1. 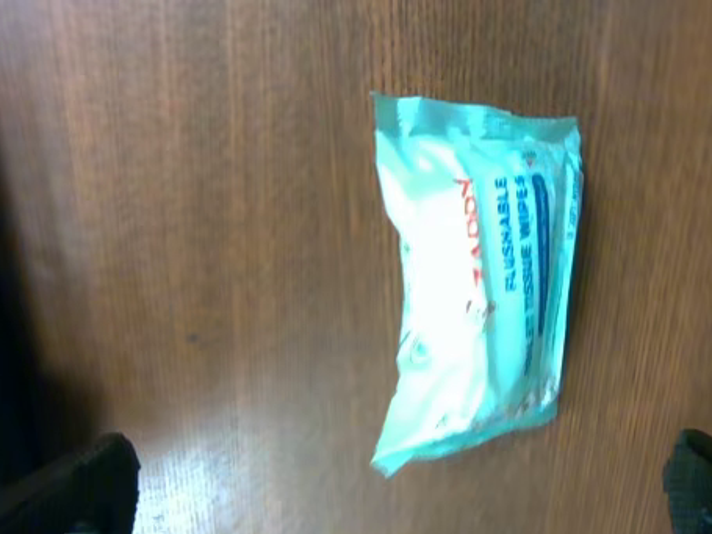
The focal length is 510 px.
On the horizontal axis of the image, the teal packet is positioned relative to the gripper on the right.
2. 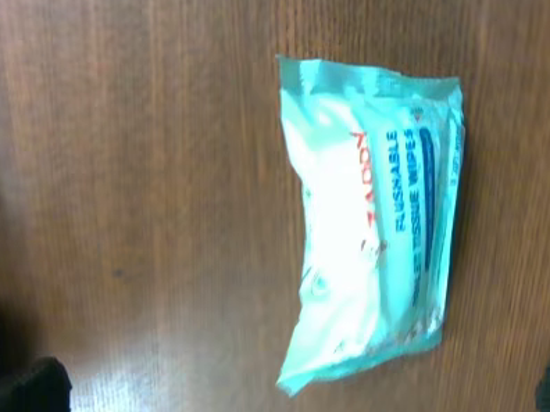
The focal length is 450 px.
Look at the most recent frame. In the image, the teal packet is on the right.
